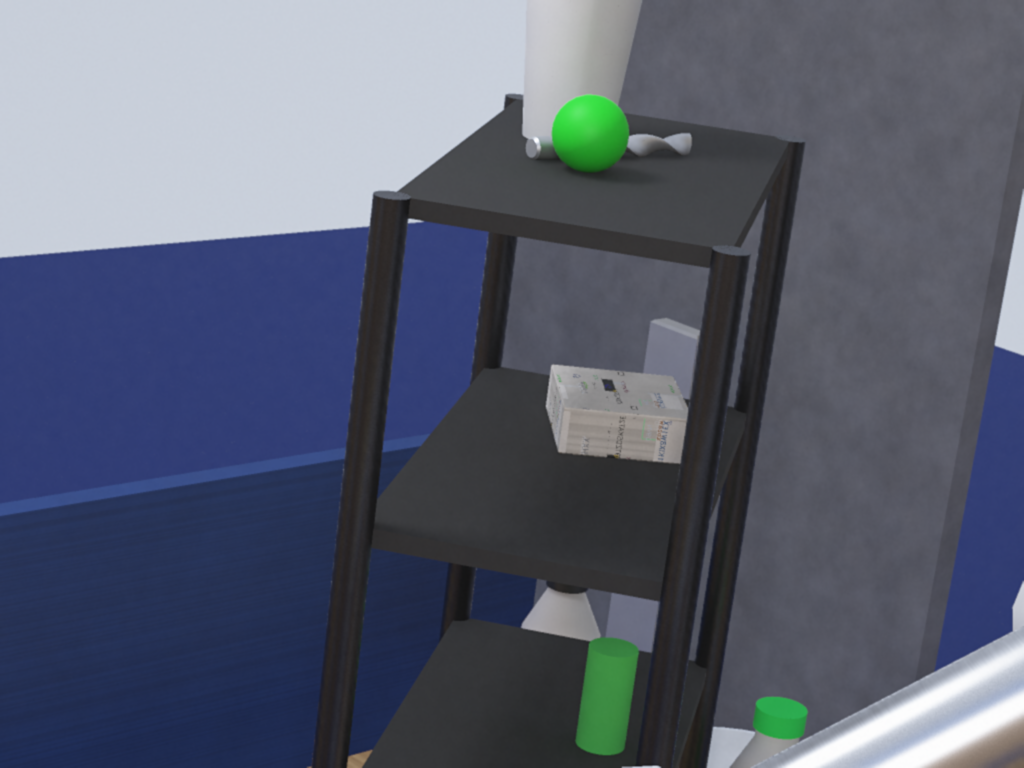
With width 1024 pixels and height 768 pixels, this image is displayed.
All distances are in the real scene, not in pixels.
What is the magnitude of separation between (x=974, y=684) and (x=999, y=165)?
7.439ft

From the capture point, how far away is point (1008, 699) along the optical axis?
37.73 inches

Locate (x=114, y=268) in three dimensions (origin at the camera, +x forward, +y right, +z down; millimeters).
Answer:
(6330, -1032, -300)

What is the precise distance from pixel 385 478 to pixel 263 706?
0.191 metres

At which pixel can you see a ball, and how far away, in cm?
[590, 133], 122.9 cm

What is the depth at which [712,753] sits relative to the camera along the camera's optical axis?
171.8 centimetres

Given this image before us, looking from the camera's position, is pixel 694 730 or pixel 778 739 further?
pixel 694 730

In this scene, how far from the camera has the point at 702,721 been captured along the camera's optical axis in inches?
59.69

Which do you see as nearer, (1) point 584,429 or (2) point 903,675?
(1) point 584,429

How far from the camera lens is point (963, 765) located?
0.957 m

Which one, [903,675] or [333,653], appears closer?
[333,653]

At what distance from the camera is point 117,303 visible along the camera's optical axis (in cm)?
601.6

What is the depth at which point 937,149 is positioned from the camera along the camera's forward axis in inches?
126.80

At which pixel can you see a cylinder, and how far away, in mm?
(607, 695), 1359 mm

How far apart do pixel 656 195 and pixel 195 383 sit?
4.320 metres

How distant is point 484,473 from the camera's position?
129.4cm

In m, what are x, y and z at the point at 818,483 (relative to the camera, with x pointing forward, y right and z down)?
(3.435, 0.432, 0.140)

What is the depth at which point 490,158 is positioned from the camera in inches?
49.52

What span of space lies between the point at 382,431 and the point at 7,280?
5071 mm
